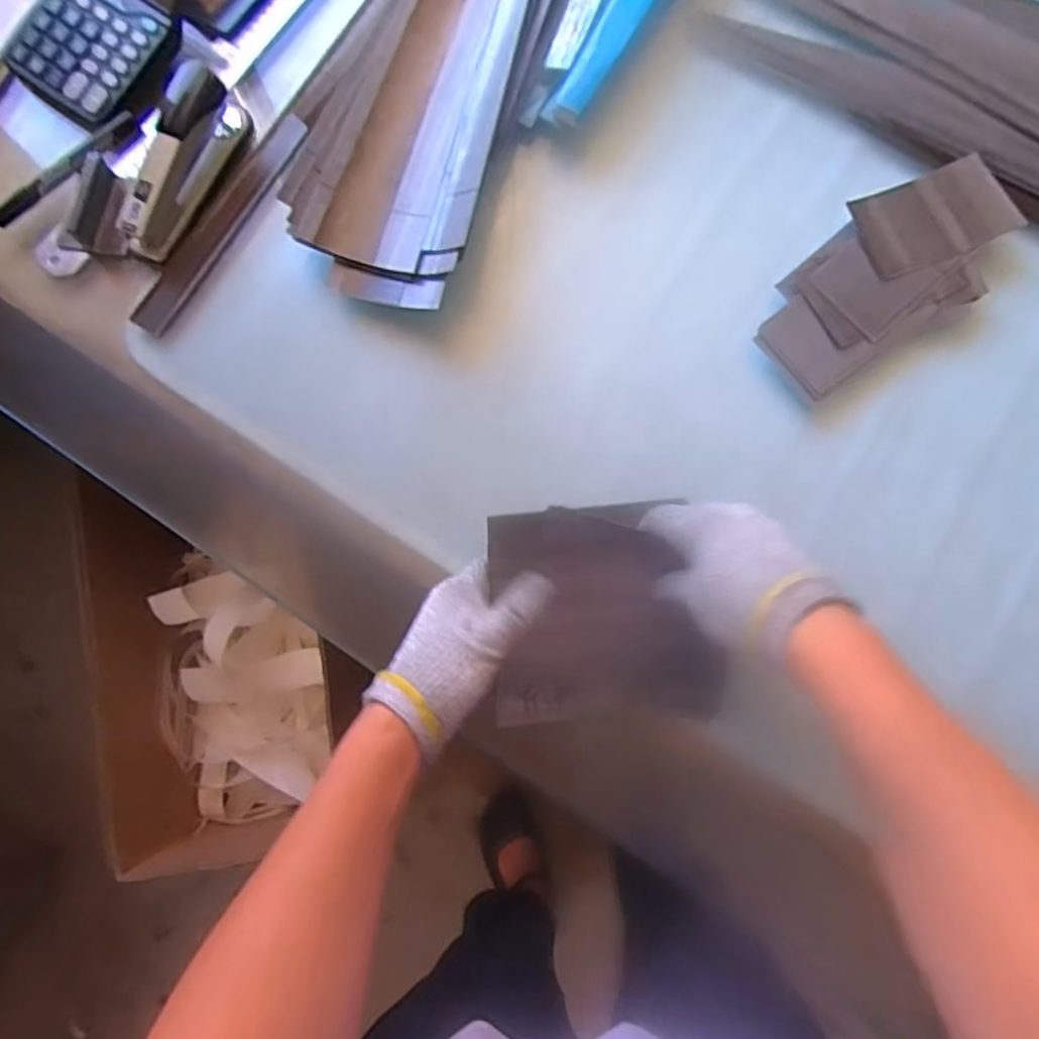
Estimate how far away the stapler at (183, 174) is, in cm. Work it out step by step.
Endpoints: (225, 86), (122, 242)
True size ≈ 15.0 cm
Apparent size = √((225 - 122)² + (242 - 86)²) = 187 px
Focal length ≈ 670 px
Distance = focal length · true size / apparent size = 670 · 15.0 / 187 = 53.7 cm
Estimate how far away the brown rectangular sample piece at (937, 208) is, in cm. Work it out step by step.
Endpoints: (862, 248), (1005, 191)
True size ≈ 12.4 cm
Apparent size = √((1005 - 862)² + (248 - 191)²) = 154 px
Distance = focal length · true size / apparent size = 670 · 12.4 / 154 = 53.9 cm
